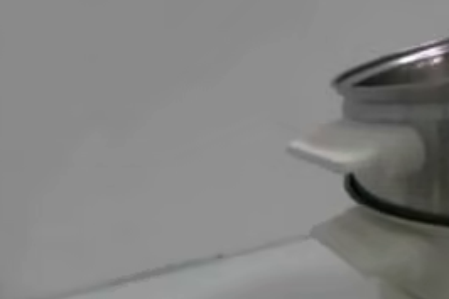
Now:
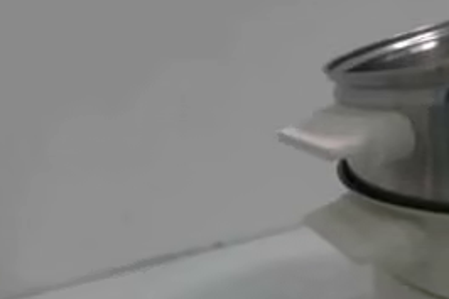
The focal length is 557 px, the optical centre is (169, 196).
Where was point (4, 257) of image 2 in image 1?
[5, 266]
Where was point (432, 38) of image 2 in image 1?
[438, 53]
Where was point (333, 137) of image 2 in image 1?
[341, 151]
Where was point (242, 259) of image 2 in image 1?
[244, 270]
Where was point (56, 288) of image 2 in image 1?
[57, 297]
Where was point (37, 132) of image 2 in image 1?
[41, 142]
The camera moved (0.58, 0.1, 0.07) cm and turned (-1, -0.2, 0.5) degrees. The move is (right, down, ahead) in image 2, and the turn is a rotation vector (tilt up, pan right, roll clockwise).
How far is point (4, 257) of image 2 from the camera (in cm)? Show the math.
Match in image 1: (5, 266)
Lens distortion: small
Without the rotation = (5, 266) rotated by (1, 0.2, -0.5) degrees = (8, 257)
Disparity in x = 8 - 4 = 4 px, too small to triangulate
Depth by eye: about 71.8 cm
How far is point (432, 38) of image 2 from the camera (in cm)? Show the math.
Match in image 1: (438, 53)
Lens distortion: small
Without the rotation = (438, 53) rotated by (1, 0.2, -0.5) degrees = (440, 40)
Disparity in x = 440 - 432 = 8 px, too small to triangulate
Depth by eye: about 43.4 cm
